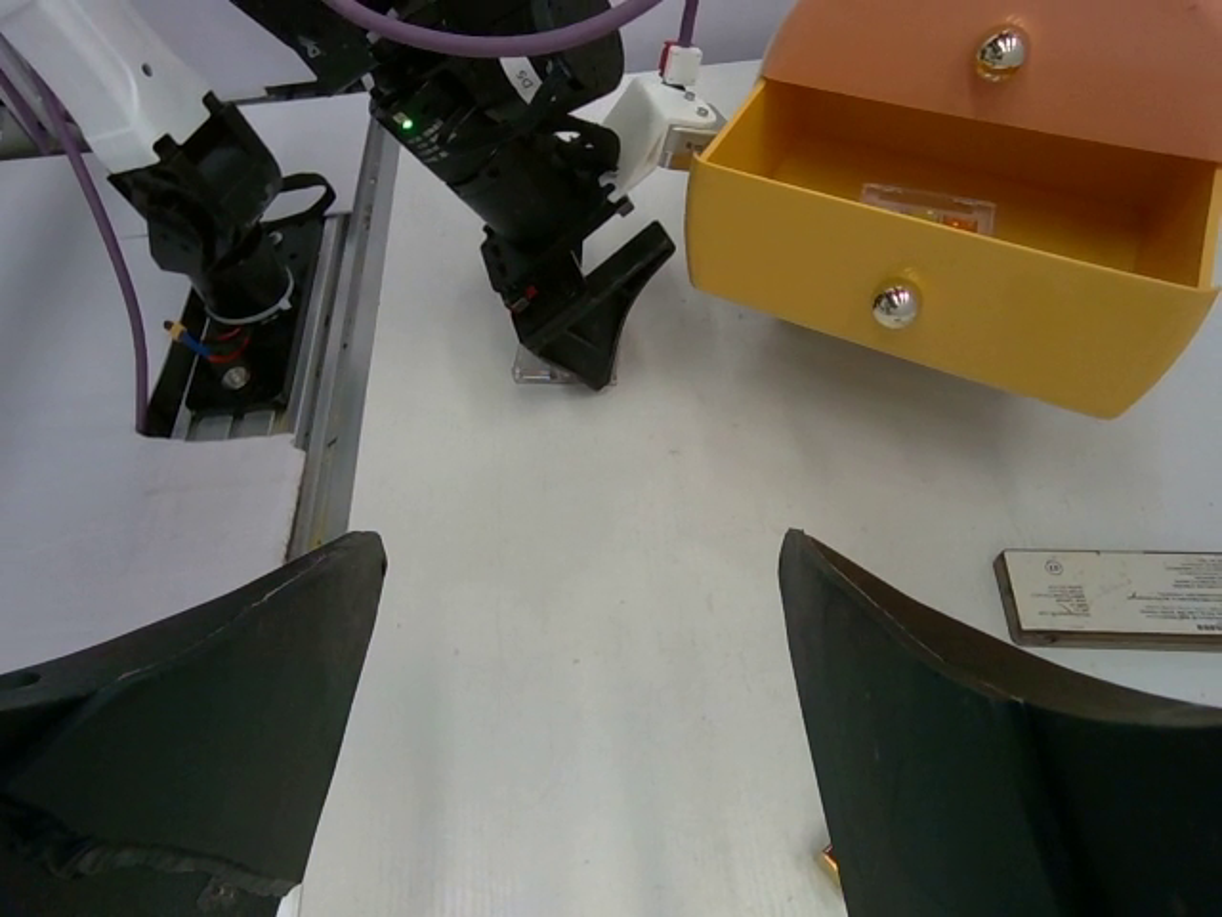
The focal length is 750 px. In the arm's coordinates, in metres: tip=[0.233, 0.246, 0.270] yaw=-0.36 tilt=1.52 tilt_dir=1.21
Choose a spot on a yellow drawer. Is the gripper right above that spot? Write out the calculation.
Yellow drawer: at (1072, 310)
Where the gripper would land: (619, 819)
Error right in the image ≈ 0.197 m
Error up in the image ≈ 0.165 m
Image right, in the arm's axes = (cos(yaw), sin(yaw)) = (cos(-0.36), sin(-0.36)) = (0.936, -0.352)
Image up, in the arm's axes = (-sin(yaw), cos(yaw)) = (0.352, 0.936)
Move = error right * image right + error up * image up = 0.197 * (0.936, -0.352) + 0.165 * (0.352, 0.936) = (0.242, 0.085) m
Goal = tip + move = (0.233, 0.246) + (0.242, 0.085) = (0.475, 0.331) m
Distance to move = sqrt(0.242^2 + 0.085^2) = 0.256 m
Lined up (within 0.02 m)? 0.256 >= 0.02, so no
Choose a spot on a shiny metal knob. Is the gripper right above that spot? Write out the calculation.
Shiny metal knob: at (1003, 52)
Where the gripper would land: (619, 819)
Error right in the image ≈ 0.172 m
Error up in the image ≈ 0.258 m
Image right, in the arm's axes = (cos(yaw), sin(yaw)) = (cos(-0.36), sin(-0.36)) = (0.936, -0.352)
Image up, in the arm's axes = (-sin(yaw), cos(yaw)) = (0.352, 0.936)
Move = error right * image right + error up * image up = 0.172 * (0.936, -0.352) + 0.258 * (0.352, 0.936) = (0.252, 0.181) m
Goal = tip + move = (0.233, 0.246) + (0.252, 0.181) = (0.485, 0.427) m
Distance to move = sqrt(0.252^2 + 0.181^2) = 0.310 m
Lined up (within 0.02 m)? 0.310 >= 0.02, so no
